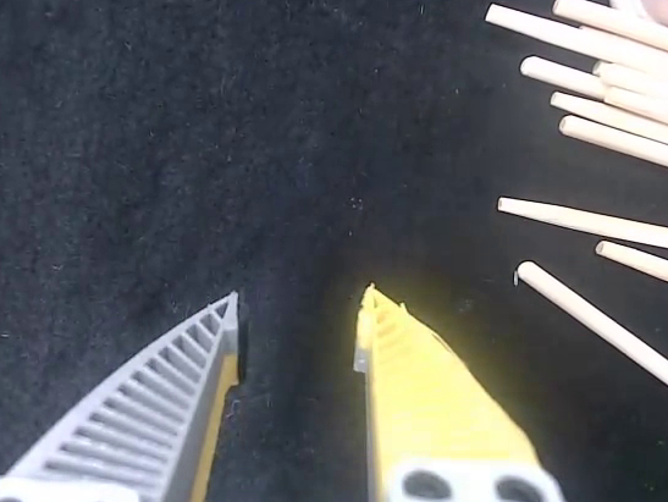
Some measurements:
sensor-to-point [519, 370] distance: 16.5cm
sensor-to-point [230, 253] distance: 15.9cm
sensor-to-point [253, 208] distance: 16.0cm
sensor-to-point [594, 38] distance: 16.4cm
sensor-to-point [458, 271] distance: 16.5cm
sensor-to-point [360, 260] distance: 16.3cm
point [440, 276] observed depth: 16.4cm
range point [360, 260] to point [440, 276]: 2.3cm
